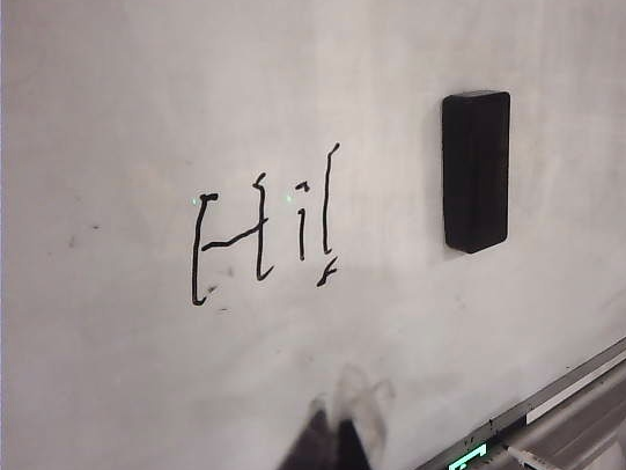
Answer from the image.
(1) Locate the whiteboard and estimate the distance from the camera (centimeters).
Solution: (140, 76), 27 centimetres
